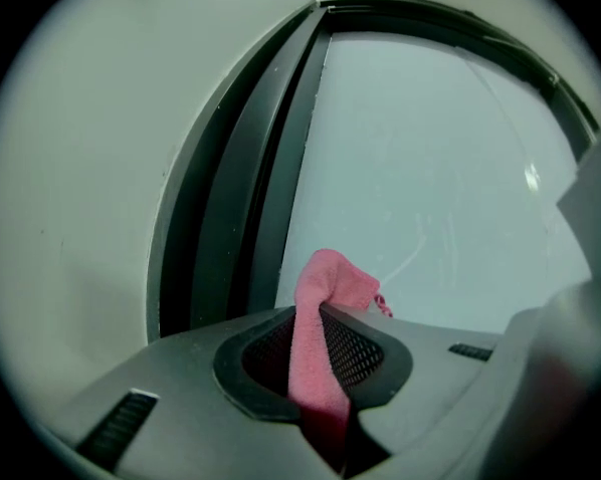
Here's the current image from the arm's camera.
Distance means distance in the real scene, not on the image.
Measured point to point, the point at (311, 272) and the point at (398, 124) are 220mm apart.
Measured point to point, the point at (242, 176) and the point at (327, 229) are 98mm apart.
Measured point to point, the point at (368, 162) and the point at (307, 178) are 76mm apart.
The camera is separated from the point at (398, 124) by 148mm.
